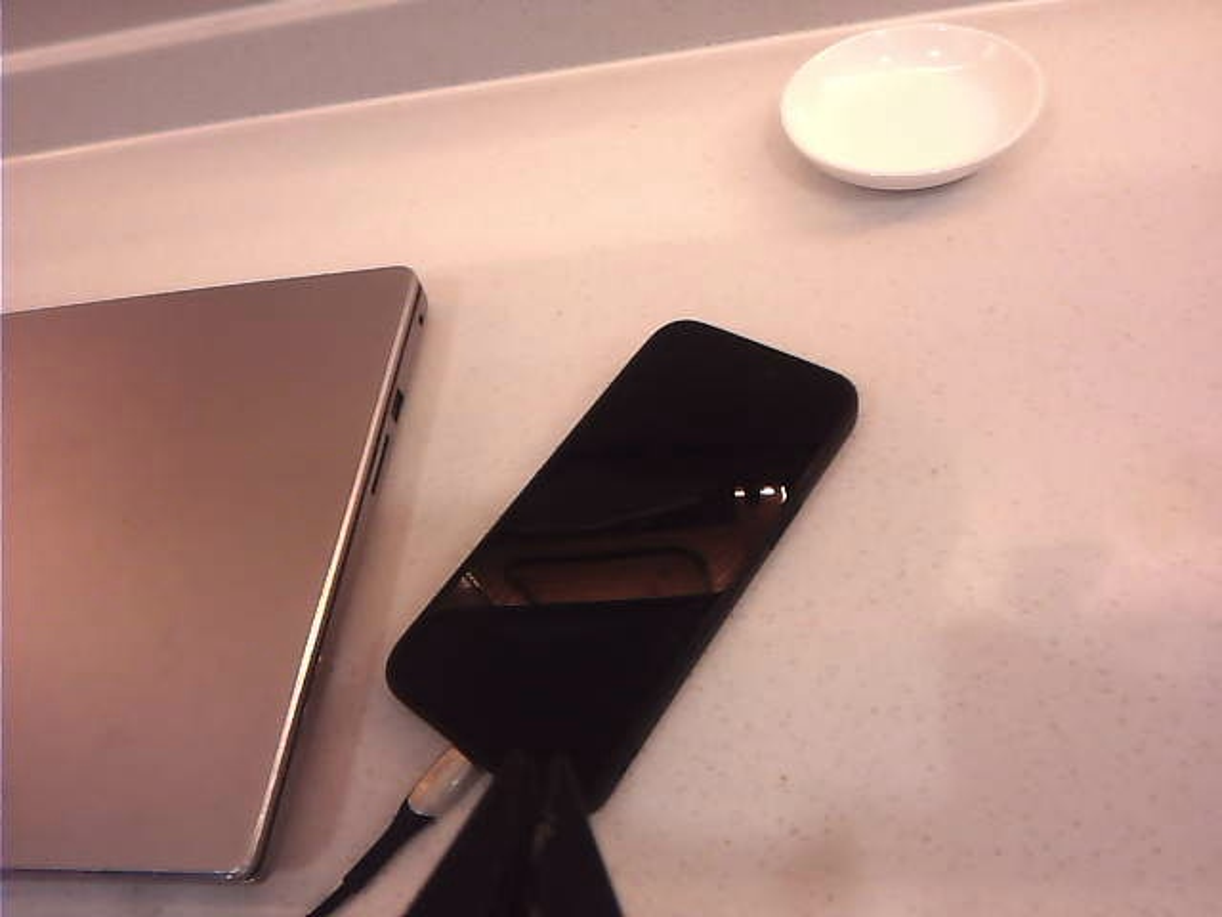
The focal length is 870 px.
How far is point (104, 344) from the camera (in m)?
0.361
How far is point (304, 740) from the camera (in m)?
0.261
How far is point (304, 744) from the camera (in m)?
0.261
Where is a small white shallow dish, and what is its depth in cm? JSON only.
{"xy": [902, 106], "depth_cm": 37.3}
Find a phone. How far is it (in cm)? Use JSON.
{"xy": [566, 631], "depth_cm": 25.5}
